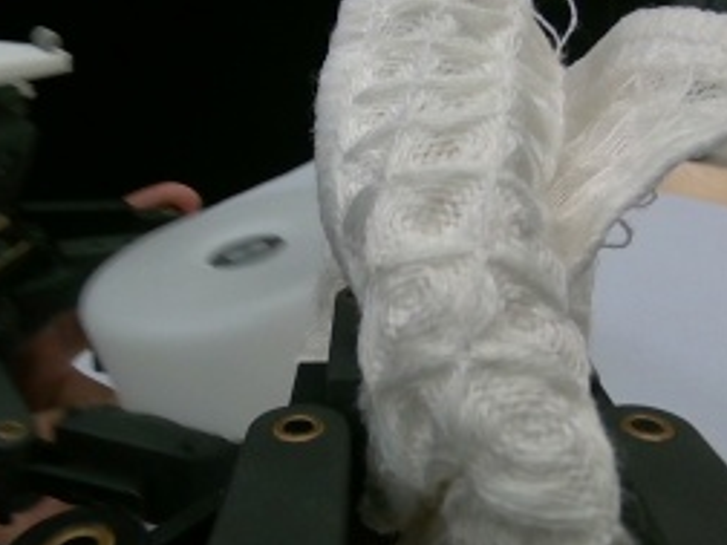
The range from the camera to the cloth near (468, 327) is 68 millimetres.
Comparing how far point (598, 514) and point (90, 235) are from the camera, the farther is point (90, 235).
Measured from the camera, point (538, 134) is 87 millimetres away.
Point (12, 278) appears at a camera distance of 178 millimetres.
